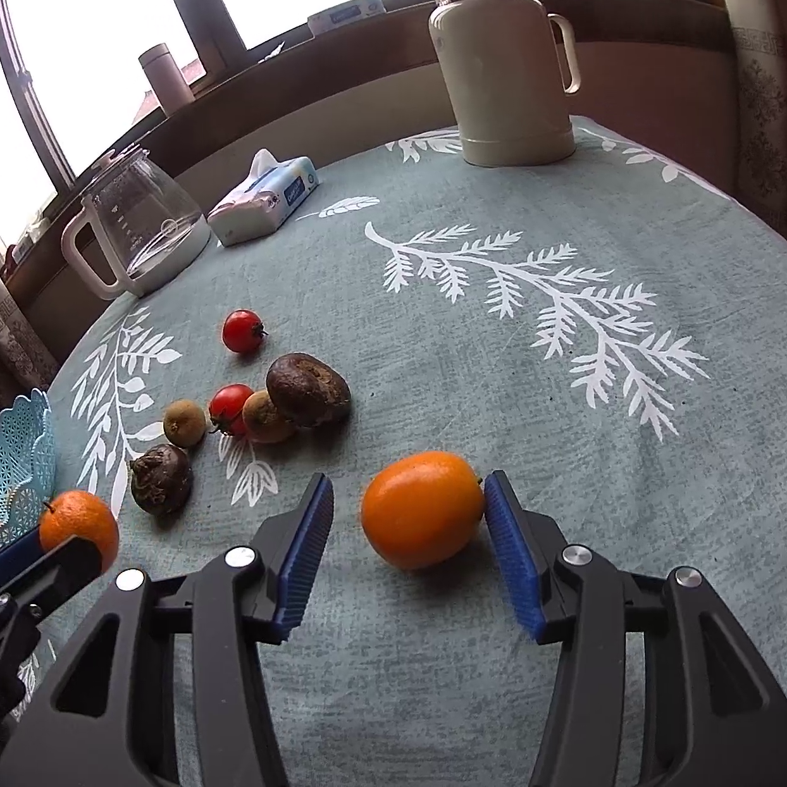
- Looking at the smooth oval orange fruit, how wide is it, in cm?
- 4.0 cm
